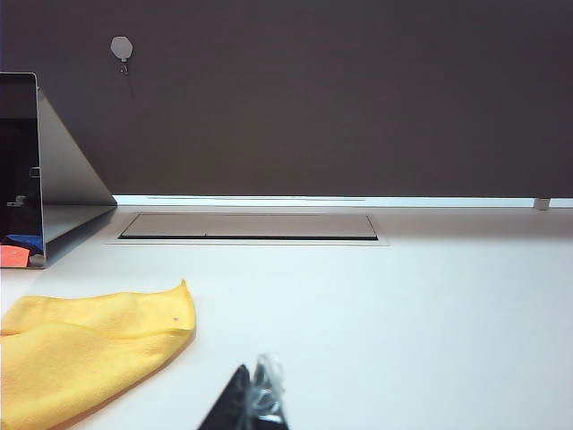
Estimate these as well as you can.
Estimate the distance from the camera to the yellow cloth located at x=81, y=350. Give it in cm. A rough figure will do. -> 34
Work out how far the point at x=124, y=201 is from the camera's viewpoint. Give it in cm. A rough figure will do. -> 70
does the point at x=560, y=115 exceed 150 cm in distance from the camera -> No.
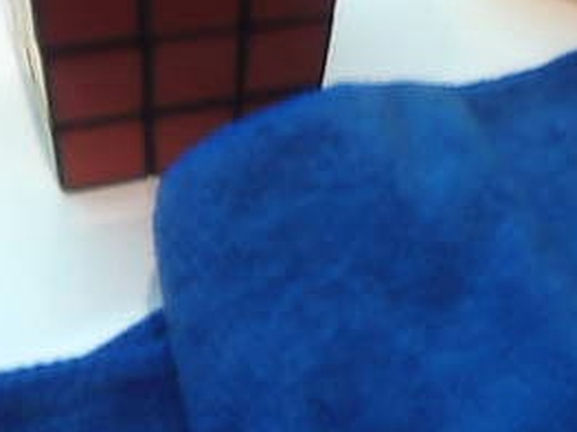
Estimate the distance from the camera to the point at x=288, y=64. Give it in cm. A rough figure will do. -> 20
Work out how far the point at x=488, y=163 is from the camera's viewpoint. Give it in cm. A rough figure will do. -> 18
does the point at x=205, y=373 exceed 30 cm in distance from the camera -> No.
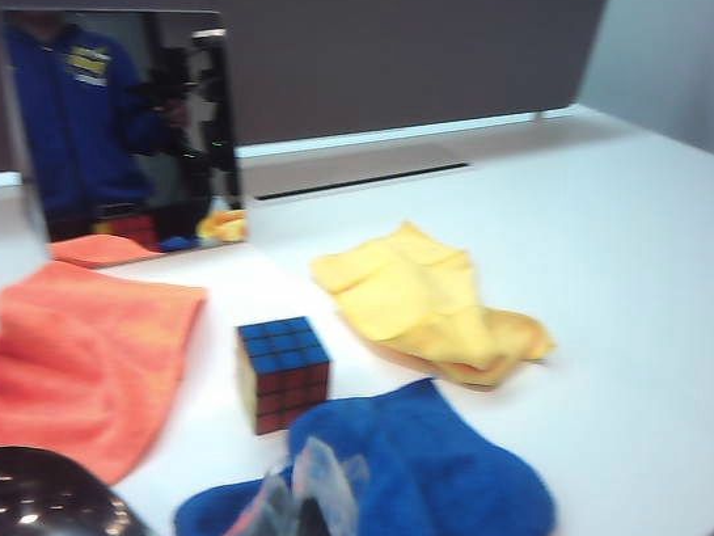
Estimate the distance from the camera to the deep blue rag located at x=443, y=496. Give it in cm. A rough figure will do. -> 39
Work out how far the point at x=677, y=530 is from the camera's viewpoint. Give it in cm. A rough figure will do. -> 40
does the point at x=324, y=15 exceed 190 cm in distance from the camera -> No.
